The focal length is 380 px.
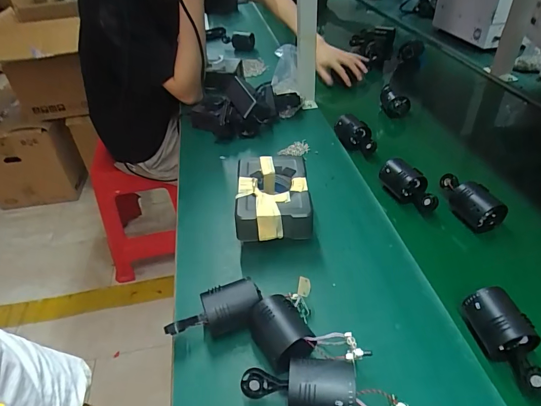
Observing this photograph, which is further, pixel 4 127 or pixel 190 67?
pixel 4 127

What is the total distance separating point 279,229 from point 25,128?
6.048ft

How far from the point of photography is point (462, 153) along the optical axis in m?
1.231

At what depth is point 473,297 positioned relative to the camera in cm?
45.1

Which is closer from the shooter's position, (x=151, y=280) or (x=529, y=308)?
(x=529, y=308)

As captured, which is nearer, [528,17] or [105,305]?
[528,17]

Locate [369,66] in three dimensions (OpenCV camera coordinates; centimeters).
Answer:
(30.2, -41.5, 114.1)

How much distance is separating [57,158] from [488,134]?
75.44 inches

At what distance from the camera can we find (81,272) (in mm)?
1675

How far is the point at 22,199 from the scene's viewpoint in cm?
204.5

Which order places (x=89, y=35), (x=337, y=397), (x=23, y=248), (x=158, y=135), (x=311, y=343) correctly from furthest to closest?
1. (x=23, y=248)
2. (x=158, y=135)
3. (x=89, y=35)
4. (x=311, y=343)
5. (x=337, y=397)

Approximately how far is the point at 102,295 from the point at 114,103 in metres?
0.817

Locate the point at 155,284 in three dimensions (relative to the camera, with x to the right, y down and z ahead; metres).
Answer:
(-0.464, 0.327, 1.512)

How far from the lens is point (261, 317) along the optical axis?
1.404ft

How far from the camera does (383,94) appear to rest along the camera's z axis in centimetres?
94.6

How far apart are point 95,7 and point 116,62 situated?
12.9 cm

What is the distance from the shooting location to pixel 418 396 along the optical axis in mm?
409

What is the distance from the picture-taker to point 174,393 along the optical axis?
1.424ft

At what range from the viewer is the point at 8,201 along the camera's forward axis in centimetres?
206.4

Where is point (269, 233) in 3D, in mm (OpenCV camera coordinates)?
(-2, 44, 549)

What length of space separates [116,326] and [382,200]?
1.101m

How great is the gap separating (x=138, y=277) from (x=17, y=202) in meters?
1.035

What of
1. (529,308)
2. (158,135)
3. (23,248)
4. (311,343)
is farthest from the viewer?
(23,248)
